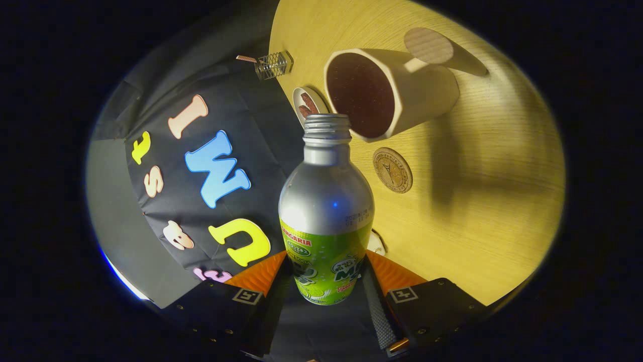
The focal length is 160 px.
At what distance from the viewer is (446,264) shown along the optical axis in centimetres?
26.0

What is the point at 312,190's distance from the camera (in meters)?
0.083

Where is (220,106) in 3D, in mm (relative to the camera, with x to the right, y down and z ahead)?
(-528, -460, 596)

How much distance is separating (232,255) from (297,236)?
92.9 cm

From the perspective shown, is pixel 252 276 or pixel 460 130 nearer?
pixel 252 276

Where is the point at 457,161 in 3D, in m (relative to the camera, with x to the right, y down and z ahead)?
(0.161, -0.037, 0.154)

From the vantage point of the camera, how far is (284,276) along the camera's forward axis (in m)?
0.110

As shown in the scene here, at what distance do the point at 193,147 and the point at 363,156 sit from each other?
82.1 centimetres

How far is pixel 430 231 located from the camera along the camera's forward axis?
27.3cm

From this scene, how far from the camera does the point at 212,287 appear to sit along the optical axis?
0.060 metres

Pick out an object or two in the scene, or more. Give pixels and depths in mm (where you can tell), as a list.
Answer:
- small dish [300, 101]
- little wire holder [274, 64]
- table [482, 190]
- bottle [327, 210]: 81 mm
- round coaster [392, 169]: 286 mm
- cup [392, 93]

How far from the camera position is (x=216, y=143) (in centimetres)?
63.9

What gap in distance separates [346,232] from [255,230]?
788 mm

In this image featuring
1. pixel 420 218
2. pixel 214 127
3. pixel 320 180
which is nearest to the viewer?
pixel 320 180

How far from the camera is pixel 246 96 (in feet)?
2.015

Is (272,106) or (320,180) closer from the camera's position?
(320,180)

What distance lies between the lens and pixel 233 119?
2.068 feet

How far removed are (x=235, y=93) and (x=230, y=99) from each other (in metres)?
0.046
